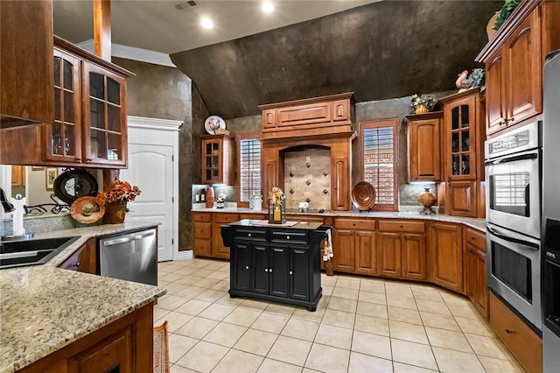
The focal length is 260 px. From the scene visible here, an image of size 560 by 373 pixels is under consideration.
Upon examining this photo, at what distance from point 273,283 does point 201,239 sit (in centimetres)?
244

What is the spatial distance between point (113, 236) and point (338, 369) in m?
2.43

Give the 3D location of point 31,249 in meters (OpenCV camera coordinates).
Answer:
(-2.08, 0.52, 2.16)

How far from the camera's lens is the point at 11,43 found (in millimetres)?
877

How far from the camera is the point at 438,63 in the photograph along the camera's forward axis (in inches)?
150

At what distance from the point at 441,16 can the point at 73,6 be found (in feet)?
15.6

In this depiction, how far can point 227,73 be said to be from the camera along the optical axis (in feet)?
15.7

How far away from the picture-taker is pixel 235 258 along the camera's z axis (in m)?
3.15

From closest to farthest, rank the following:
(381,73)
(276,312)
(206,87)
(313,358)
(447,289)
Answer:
(313,358)
(276,312)
(447,289)
(381,73)
(206,87)

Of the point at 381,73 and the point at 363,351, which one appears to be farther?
the point at 381,73

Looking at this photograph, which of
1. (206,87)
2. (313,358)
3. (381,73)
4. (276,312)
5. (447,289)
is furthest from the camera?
(206,87)

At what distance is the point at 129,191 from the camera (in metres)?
3.19

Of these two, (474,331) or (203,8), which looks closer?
(474,331)

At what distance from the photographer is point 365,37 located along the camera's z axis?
3.76 metres

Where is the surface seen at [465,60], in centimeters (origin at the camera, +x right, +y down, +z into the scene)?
(264, -179, 369)

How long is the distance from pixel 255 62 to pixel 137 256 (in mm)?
3532

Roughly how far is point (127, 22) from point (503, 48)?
444 centimetres

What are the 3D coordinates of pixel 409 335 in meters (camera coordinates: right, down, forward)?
(1.18, 1.36, 2.36)

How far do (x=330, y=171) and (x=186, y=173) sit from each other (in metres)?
2.73

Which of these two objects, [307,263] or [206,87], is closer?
[307,263]

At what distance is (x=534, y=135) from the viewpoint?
166 centimetres

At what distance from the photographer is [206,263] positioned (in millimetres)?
4676

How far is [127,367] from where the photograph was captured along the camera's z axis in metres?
1.04
